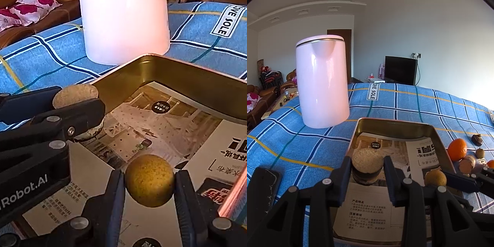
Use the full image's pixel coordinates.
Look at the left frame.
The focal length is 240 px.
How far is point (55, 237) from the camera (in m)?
0.067
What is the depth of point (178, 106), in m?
0.245
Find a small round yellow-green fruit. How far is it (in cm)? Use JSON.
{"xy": [150, 184], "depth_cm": 10.7}
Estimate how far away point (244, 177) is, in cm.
12.7
